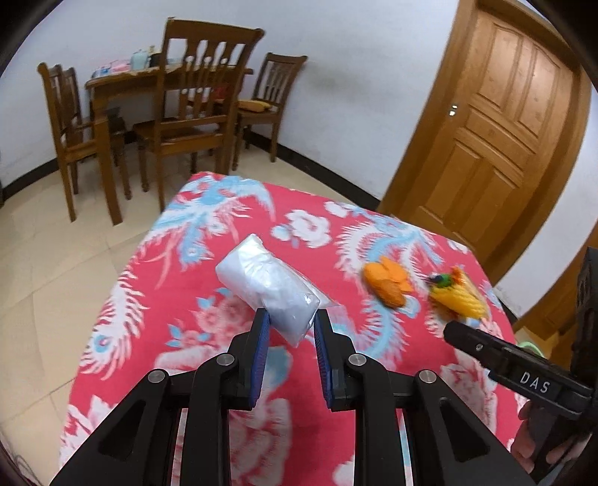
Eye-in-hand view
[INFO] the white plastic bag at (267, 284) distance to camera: 124 millimetres
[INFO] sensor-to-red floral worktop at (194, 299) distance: 184 millimetres
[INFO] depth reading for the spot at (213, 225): 256 millimetres
